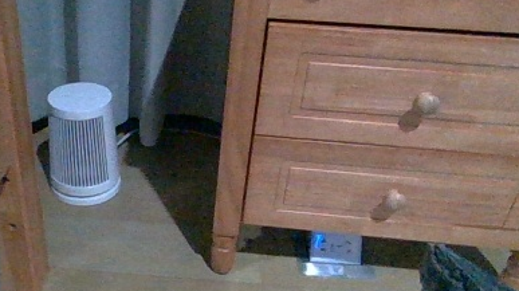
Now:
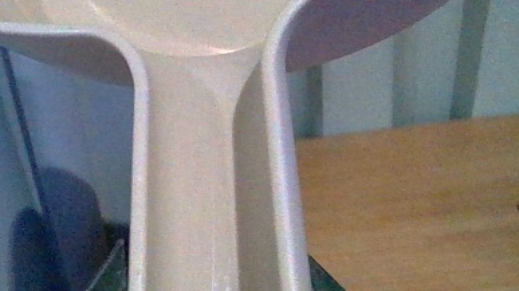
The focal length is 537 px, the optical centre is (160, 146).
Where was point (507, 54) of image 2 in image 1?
out of view
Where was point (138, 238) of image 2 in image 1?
moved
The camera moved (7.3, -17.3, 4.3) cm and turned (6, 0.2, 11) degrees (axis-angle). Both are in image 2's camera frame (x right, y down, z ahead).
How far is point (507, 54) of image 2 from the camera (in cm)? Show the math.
Same point in image 1: out of view, so can't triangulate
Depth by eye ≈ 66.4 cm
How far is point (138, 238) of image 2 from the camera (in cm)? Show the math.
Same point in image 1: it moved, so can't triangulate
Depth by eye ≈ 8.5 cm
